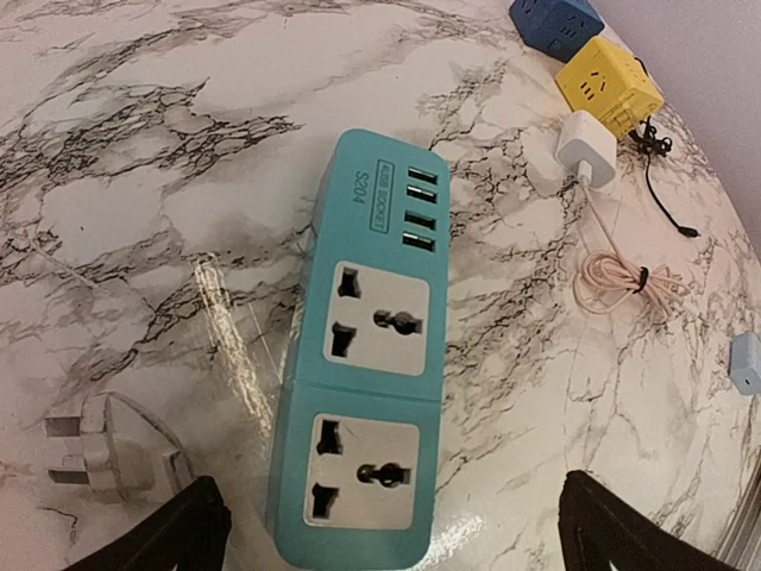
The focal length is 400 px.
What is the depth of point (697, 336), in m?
0.256
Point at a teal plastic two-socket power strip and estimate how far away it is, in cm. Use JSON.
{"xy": [345, 510], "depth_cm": 10.5}
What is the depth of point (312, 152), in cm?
17.9
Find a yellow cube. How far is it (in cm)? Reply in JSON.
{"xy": [603, 82], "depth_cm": 25.1}
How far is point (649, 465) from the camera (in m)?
0.193
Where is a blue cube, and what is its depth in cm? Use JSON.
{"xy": [555, 26], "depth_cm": 27.9}
